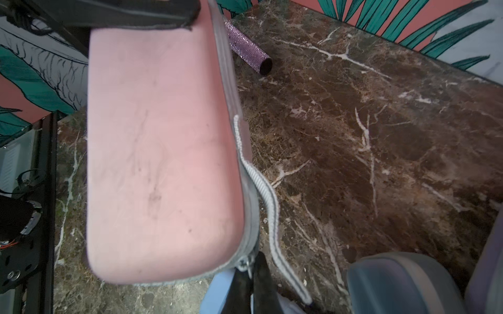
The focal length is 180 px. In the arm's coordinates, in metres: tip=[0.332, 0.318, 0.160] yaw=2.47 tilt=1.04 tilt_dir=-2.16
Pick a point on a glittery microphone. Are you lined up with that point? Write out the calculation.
Glittery microphone: pixel (247, 48)
Going straight down, the gripper lands at: (266, 273)
Offset right in the picture ≈ -0.018 m
Offset up in the picture ≈ 0.384 m
Picture right, in the arm's axes = (cos(yaw), sin(yaw)) = (cos(2.47), sin(2.47)) = (-0.783, 0.622)
Picture up, in the arm's axes = (-sin(yaw), cos(yaw)) = (-0.622, -0.783)
Move = offset right × picture right + offset up × picture up = -0.018 × (-0.783, 0.622) + 0.384 × (-0.622, -0.783) = (-0.225, -0.312) m
Goal = tip + move = (0.332, 0.318) + (-0.225, -0.312) = (0.107, 0.006) m
Distance to move = √((-0.225)² + (-0.312)²) = 0.385 m
Lined up (within 0.02 m)? 0.385 ≥ 0.02, so no
